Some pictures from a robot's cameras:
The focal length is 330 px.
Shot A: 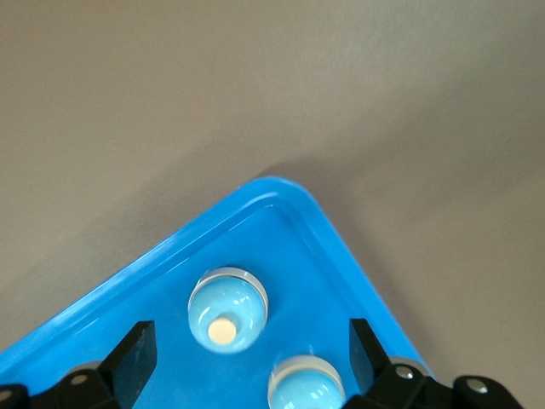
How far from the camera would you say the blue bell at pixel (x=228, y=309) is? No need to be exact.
Maybe 234 millimeters.

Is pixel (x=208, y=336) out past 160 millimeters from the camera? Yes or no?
Yes

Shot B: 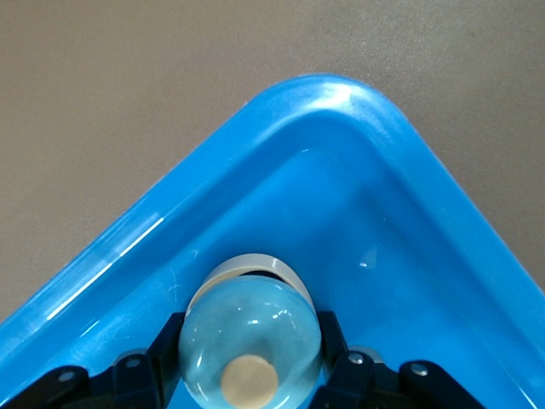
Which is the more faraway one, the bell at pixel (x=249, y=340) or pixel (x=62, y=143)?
I'd go with pixel (x=62, y=143).

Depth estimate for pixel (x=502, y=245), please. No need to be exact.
About 114 millimeters.

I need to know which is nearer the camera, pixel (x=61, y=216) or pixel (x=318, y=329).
Pixel (x=318, y=329) is nearer.

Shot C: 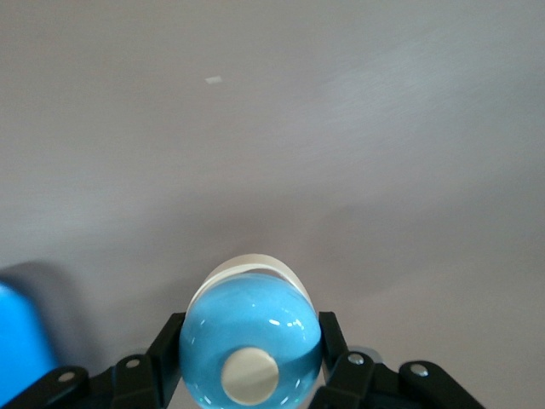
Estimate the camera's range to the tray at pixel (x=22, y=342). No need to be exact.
It's 235 millimeters away.

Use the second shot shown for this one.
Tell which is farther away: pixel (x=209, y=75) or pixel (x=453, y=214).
Pixel (x=209, y=75) is more distant.

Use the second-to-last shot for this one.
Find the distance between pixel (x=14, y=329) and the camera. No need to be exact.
Close to 129 millimeters.

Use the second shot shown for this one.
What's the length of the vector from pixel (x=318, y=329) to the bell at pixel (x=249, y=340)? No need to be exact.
I get 28 millimeters.

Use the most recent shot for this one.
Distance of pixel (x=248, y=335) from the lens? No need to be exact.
I'd estimate 109 millimeters.

